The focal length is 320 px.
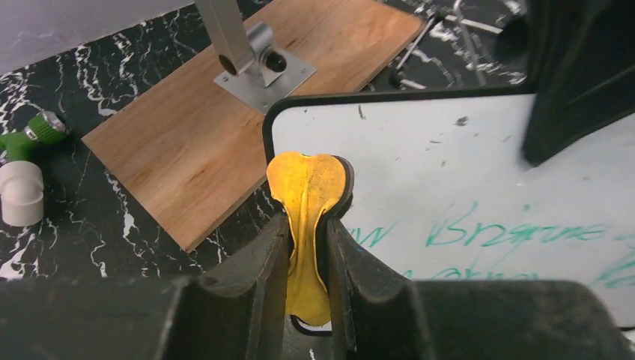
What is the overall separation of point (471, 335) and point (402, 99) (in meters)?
0.17

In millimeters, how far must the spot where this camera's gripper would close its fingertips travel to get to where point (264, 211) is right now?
208

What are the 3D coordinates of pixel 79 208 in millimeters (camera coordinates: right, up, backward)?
(-270, -30, -372)

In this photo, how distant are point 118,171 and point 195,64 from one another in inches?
7.24

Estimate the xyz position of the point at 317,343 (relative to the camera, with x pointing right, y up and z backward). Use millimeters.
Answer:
(5, -142, -285)

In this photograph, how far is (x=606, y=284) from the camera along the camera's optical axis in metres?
0.24

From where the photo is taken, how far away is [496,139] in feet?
0.64

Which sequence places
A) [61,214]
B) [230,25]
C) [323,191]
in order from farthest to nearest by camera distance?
[61,214], [230,25], [323,191]

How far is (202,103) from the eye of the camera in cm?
41.7

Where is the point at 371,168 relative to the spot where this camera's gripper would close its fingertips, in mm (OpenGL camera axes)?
(41, 27, -60)

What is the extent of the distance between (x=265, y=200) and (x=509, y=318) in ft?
1.10

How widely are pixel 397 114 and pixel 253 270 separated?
143 mm

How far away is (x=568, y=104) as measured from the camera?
0.555 feet

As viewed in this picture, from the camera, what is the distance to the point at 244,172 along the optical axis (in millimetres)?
363

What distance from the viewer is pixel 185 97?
1.393ft

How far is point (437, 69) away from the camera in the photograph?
43.0 cm

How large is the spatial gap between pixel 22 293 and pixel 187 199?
1.105 feet

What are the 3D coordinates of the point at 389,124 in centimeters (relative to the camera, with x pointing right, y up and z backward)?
(4.7, 3.6, -19.5)

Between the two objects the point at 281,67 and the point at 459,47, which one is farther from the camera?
the point at 459,47

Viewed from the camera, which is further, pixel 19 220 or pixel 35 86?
pixel 35 86

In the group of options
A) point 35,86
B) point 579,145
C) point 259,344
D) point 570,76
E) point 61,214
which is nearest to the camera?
point 259,344

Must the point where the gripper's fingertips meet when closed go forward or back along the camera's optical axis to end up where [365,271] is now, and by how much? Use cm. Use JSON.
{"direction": "back", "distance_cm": 6.7}

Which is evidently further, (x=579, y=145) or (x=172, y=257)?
(x=172, y=257)

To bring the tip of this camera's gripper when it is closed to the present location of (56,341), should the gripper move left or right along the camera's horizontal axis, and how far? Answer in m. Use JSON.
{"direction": "left", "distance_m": 0.021}

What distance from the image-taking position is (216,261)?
0.33 m

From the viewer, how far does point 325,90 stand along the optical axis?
41.2 centimetres

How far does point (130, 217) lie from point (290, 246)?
0.993 feet
